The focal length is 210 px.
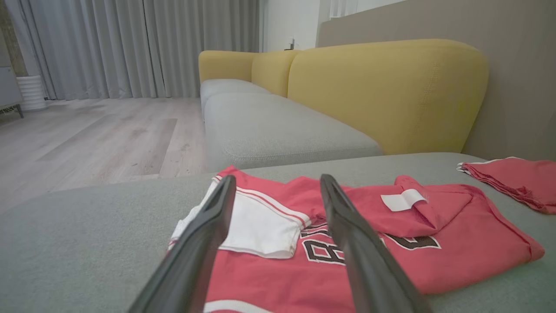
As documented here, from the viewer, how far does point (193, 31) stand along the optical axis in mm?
2971

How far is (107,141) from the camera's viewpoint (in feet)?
4.838

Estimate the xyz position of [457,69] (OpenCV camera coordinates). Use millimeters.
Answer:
(541, -293, 619)

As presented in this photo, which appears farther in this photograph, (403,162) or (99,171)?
(99,171)

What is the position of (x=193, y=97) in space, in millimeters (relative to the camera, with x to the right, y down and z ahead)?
(-1307, -1062, 3258)

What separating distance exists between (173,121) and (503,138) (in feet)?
7.344

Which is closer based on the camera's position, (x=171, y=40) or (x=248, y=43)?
(x=171, y=40)

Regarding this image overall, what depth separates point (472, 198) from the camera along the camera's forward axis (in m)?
0.308

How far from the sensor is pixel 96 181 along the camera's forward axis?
100.8 cm

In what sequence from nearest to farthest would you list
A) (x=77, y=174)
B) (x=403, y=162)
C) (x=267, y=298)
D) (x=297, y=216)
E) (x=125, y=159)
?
(x=267, y=298), (x=297, y=216), (x=403, y=162), (x=77, y=174), (x=125, y=159)

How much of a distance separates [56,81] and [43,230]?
147.20 inches

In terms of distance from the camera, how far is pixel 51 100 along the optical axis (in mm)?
2647

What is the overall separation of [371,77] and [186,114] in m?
2.046

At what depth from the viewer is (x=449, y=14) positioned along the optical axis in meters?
0.801

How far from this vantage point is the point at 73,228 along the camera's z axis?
0.823 feet

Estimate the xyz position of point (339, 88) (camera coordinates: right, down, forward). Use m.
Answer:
(0.290, -0.376, 1.016)

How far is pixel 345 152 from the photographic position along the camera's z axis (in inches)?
26.60

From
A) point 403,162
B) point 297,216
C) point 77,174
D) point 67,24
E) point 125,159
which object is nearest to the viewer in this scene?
point 297,216

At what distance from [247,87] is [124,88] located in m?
2.238

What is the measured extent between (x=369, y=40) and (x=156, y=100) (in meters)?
2.854

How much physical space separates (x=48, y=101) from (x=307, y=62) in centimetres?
334.6

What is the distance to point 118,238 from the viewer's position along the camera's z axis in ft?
0.782

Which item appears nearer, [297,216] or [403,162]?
[297,216]
